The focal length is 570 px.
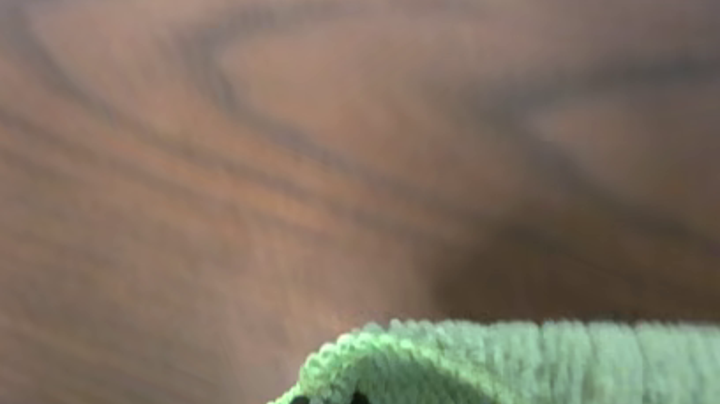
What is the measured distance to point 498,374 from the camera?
0.160 metres

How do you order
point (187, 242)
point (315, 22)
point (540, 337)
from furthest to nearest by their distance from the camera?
point (315, 22)
point (187, 242)
point (540, 337)

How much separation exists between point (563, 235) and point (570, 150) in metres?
0.028

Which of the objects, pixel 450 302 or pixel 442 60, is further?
pixel 442 60

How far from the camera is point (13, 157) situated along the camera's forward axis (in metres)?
0.205

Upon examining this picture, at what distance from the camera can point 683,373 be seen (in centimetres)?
16.3

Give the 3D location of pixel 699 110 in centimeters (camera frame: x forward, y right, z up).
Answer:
(18.8, 10.7, 2.9)

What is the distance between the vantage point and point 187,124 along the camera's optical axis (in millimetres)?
202

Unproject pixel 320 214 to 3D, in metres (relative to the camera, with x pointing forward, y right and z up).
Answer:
(0.188, -0.013, -0.004)

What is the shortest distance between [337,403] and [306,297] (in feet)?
0.312

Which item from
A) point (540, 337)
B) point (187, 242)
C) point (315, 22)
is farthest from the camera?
point (315, 22)

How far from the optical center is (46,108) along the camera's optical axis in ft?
0.688

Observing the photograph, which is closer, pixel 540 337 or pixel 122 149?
pixel 540 337

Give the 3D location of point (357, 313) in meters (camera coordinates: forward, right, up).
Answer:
(0.177, -0.001, -0.035)

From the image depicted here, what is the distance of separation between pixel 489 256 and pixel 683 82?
8.6 centimetres

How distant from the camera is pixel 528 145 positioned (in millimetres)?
189

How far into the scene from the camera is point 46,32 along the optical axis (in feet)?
0.724

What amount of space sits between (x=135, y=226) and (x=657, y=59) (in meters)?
0.183

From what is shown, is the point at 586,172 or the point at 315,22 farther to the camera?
the point at 315,22

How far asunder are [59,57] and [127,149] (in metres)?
0.052

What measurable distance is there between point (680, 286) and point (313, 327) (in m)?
0.110

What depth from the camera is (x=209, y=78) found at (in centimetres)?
20.7

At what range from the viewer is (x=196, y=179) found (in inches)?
7.70
